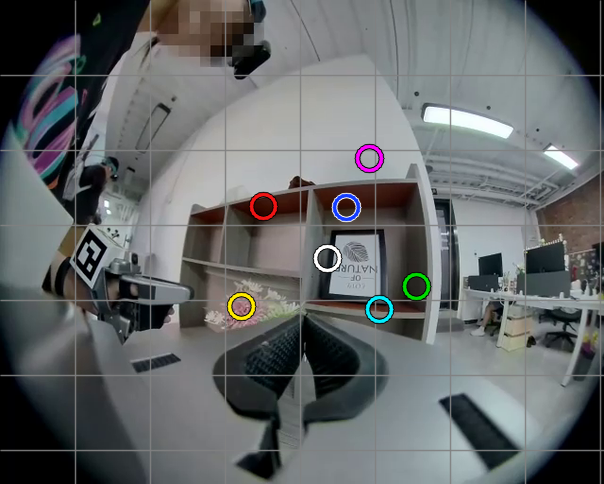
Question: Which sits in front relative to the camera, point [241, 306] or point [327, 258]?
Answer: Point [241, 306] is closer to the camera.

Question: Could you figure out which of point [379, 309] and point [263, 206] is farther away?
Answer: Point [263, 206], it's more distant.

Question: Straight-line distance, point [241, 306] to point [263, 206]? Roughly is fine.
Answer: Straight line: 37 cm.

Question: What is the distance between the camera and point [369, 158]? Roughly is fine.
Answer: Around 44 cm.

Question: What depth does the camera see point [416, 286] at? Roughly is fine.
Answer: Its depth is about 27 cm.

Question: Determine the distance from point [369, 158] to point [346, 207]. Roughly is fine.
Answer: 22 cm

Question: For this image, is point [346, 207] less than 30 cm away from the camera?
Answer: no

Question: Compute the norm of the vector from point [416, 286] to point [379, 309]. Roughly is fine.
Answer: I'd say 11 cm.

